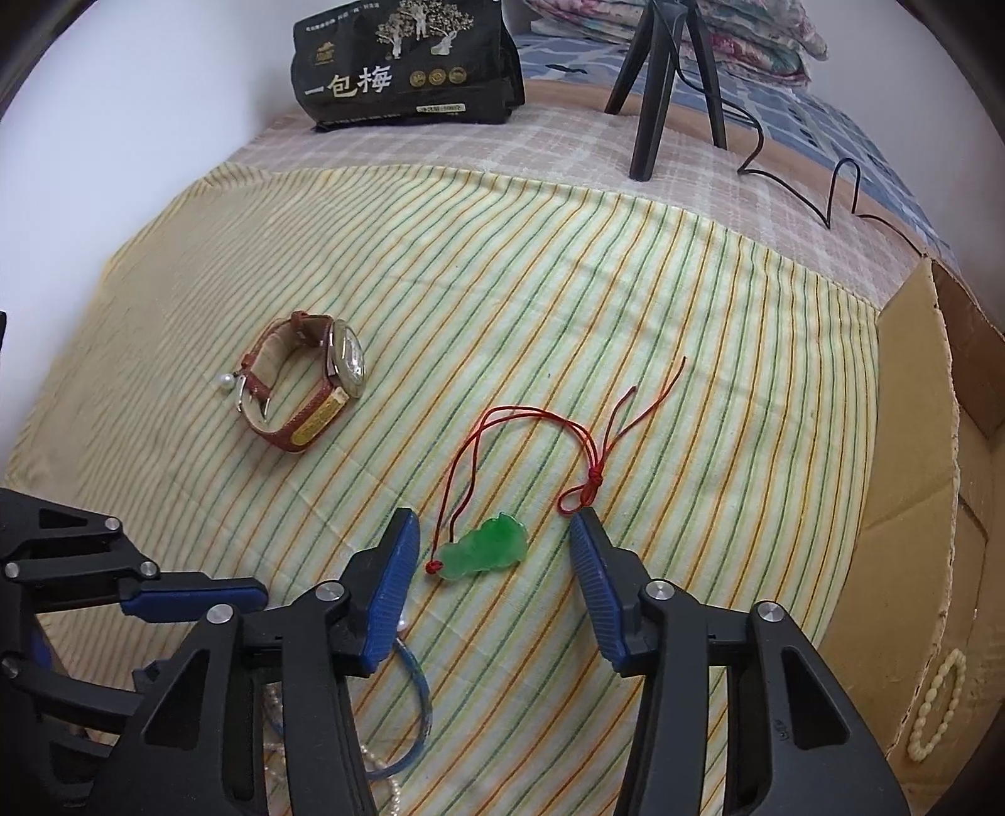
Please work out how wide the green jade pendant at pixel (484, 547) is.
1.5 cm
